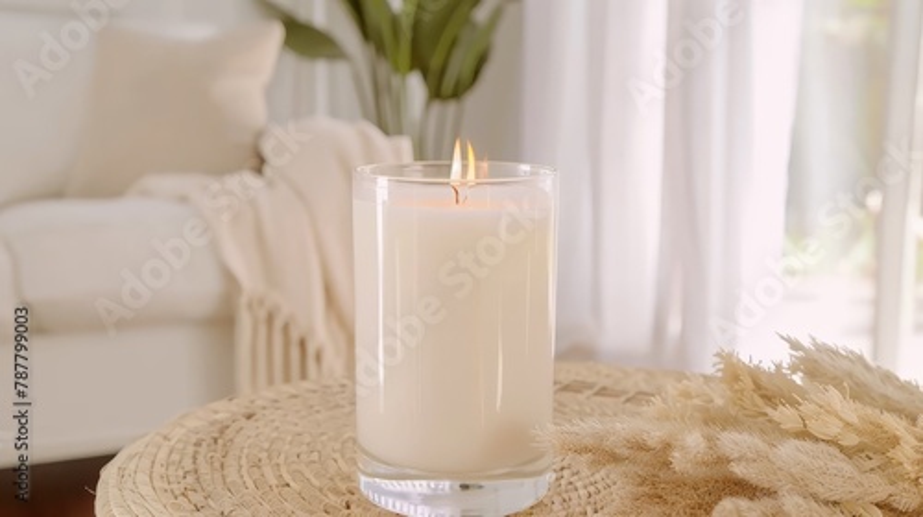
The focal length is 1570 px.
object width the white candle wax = 8cm.
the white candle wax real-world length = 12cm.
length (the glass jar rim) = 8cm.
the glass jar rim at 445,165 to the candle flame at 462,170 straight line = 3cm.
